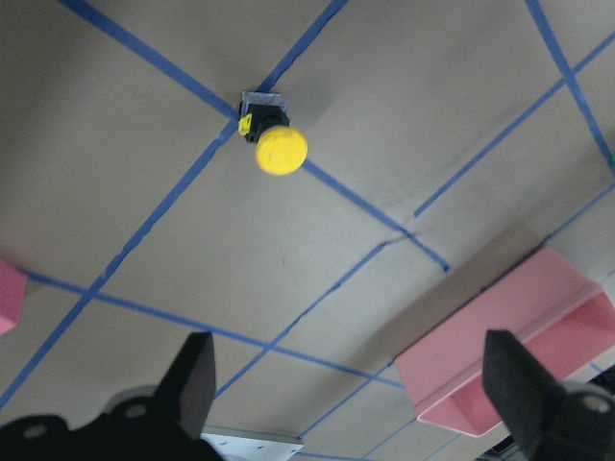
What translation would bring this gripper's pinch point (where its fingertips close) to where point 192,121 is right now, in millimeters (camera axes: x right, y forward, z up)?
(-110, 202, 125)

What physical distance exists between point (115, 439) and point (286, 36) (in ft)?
1.027

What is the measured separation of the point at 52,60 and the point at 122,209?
134 millimetres

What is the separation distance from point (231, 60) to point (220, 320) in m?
0.308

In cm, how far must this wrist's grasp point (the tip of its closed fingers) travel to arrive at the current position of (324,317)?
44.0

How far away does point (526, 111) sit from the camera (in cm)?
46.7

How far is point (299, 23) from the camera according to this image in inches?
13.22

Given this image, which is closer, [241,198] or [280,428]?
[241,198]

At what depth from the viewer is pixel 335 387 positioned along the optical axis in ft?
2.386

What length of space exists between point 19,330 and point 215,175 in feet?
0.850

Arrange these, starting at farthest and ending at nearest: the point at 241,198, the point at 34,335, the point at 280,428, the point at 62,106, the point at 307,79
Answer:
the point at 280,428
the point at 34,335
the point at 241,198
the point at 307,79
the point at 62,106

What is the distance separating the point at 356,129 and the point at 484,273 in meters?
0.346

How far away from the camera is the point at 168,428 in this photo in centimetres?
9.2

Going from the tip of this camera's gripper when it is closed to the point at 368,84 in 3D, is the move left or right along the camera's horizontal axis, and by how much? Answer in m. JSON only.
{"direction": "right", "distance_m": 0.035}

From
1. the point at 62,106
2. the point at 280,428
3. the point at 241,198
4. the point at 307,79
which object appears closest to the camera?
the point at 62,106

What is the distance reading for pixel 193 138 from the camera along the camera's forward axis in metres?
0.371

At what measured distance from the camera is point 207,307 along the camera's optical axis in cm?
51.0

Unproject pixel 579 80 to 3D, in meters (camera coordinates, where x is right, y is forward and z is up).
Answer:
(0.272, 0.461, 0.153)

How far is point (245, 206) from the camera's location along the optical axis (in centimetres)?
43.3

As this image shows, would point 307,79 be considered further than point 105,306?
No

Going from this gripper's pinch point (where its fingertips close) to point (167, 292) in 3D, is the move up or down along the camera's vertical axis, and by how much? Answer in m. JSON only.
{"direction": "down", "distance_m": 0.029}

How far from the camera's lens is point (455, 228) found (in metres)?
0.556

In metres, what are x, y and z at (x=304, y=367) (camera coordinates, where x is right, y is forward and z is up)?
(-0.016, 0.657, -0.203)

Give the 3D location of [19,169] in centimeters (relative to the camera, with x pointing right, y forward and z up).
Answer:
(-22.7, 34.3, 4.5)

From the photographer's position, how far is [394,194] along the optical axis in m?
0.485

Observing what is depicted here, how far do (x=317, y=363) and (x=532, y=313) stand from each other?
30.9cm

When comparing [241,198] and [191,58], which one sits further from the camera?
[241,198]
